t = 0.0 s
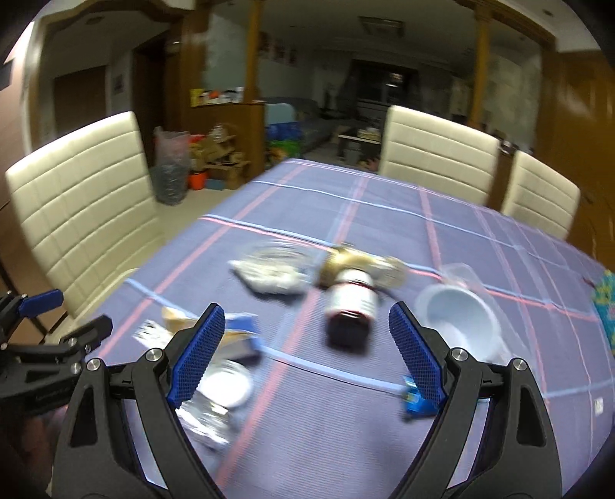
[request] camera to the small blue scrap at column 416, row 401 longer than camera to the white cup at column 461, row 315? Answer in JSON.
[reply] {"answer": false}
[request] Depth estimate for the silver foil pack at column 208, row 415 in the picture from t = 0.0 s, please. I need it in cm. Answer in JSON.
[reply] {"answer_cm": 13.4}
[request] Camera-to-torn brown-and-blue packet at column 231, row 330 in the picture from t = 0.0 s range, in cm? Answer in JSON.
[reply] {"answer_cm": 17.3}
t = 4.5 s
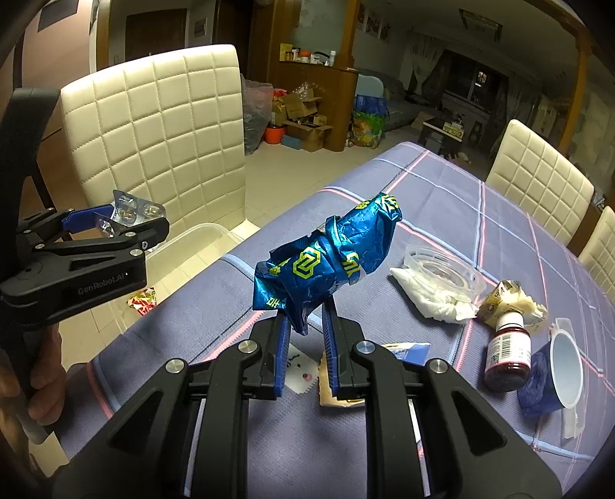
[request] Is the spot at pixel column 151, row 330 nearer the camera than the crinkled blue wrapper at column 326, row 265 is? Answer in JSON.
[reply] {"answer": false}
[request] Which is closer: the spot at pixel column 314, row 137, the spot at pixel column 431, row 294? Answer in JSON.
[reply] {"answer": "spot at pixel column 431, row 294"}
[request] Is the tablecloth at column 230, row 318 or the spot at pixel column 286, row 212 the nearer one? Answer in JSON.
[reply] {"answer": "tablecloth at column 230, row 318"}
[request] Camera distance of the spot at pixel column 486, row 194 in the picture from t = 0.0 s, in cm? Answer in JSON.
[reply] {"answer_cm": 62.4}
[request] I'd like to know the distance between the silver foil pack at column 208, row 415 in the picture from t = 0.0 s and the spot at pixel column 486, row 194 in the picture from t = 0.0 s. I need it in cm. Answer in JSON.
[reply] {"answer_cm": 89.8}
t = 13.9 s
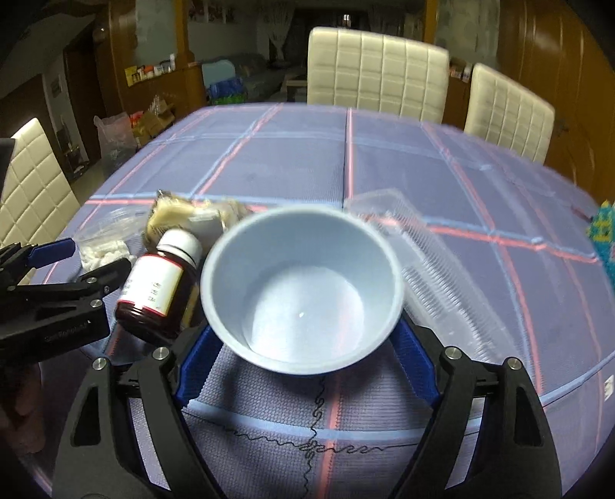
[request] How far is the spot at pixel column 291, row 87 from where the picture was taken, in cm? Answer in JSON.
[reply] {"answer_cm": 269.9}
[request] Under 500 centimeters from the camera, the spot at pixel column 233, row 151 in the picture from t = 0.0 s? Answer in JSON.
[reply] {"answer": true}
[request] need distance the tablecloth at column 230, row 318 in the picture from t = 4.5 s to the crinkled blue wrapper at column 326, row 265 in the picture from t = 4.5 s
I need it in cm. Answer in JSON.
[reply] {"answer_cm": 11.0}
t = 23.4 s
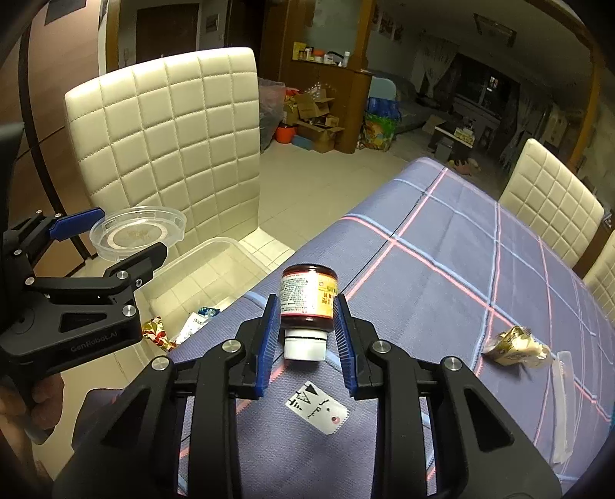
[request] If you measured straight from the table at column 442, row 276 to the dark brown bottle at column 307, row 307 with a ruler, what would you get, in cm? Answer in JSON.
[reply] {"answer_cm": 18.9}
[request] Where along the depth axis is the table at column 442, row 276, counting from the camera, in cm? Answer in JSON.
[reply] {"answer_cm": 25.0}
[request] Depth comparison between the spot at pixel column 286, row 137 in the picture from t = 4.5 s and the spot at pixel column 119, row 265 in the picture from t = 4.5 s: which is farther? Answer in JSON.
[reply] {"answer": "spot at pixel column 286, row 137 in the picture from t = 4.5 s"}
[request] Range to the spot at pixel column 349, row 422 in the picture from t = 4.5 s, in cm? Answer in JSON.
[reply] {"answer_cm": 12.1}
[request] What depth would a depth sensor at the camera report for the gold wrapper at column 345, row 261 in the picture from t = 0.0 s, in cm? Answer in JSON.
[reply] {"answer_cm": 23.1}
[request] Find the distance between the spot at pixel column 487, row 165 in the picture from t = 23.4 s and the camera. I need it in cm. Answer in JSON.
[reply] {"answer_cm": 322.7}
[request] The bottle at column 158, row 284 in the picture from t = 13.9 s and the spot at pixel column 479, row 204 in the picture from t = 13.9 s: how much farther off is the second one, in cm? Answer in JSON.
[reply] {"answer_cm": 12.1}
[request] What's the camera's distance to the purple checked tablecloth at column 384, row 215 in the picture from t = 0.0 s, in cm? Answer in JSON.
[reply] {"answer_cm": 40.6}
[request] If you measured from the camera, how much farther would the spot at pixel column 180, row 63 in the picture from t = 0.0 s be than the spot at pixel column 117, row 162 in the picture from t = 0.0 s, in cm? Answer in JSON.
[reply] {"answer_cm": 128.2}
